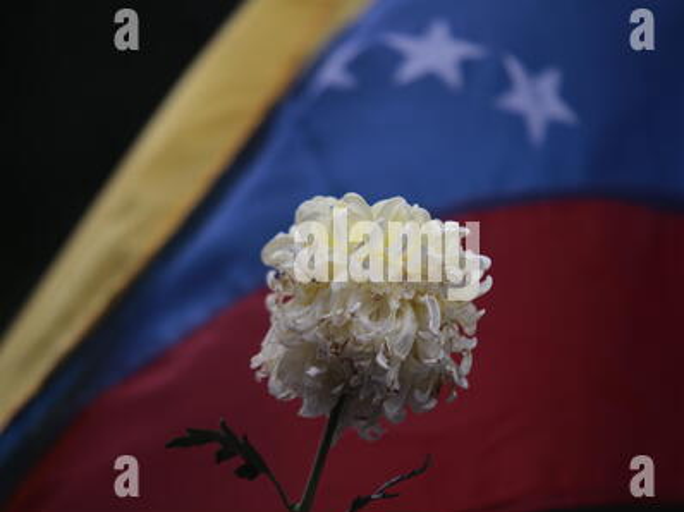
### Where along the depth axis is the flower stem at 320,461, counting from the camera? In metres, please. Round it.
about 0.58 m

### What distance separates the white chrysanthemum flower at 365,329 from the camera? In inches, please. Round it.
about 23 in

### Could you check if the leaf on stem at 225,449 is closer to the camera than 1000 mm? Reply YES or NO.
YES

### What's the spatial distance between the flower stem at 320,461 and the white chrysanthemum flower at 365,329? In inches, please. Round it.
about 2 in

